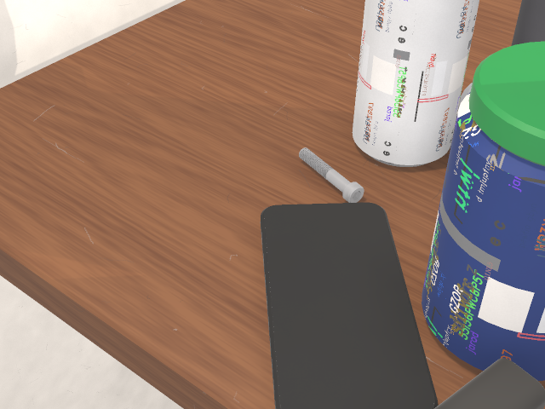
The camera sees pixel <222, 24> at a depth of 65 centimetres.
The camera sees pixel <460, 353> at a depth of 37 centimetres.
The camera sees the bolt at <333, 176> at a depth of 48 centimetres.
